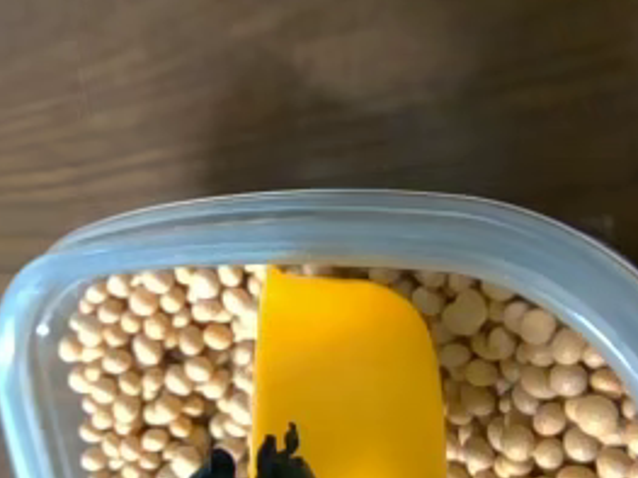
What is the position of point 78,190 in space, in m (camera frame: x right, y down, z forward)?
(-0.084, -0.017, 0.267)

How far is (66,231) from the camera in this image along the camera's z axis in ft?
0.900

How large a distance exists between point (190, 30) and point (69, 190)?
7.8cm

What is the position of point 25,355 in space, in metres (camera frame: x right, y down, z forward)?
(-0.074, 0.030, 0.192)

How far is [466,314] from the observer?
0.147m

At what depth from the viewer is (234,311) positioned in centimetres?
17.0

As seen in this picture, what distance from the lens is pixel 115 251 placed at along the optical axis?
0.559 ft

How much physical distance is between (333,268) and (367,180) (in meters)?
0.068

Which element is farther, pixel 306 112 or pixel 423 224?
pixel 306 112

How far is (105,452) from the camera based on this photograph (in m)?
0.203

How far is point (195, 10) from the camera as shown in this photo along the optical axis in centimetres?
22.5

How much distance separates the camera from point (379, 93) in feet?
0.671

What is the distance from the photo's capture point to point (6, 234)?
29.2 cm

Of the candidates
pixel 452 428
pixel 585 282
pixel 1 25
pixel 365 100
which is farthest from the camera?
pixel 1 25

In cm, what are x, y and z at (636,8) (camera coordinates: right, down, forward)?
(6.6, -4.8, 17.3)

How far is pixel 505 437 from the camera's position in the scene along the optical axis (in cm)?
15.3

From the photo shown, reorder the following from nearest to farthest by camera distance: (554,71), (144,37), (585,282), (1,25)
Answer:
(585,282)
(554,71)
(144,37)
(1,25)

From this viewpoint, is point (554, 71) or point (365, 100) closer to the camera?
point (554, 71)

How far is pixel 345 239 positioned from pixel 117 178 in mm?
138

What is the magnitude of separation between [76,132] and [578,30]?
16.1 centimetres

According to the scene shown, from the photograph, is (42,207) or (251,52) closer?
(251,52)

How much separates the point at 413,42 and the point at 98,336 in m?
0.107

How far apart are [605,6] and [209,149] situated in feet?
0.370
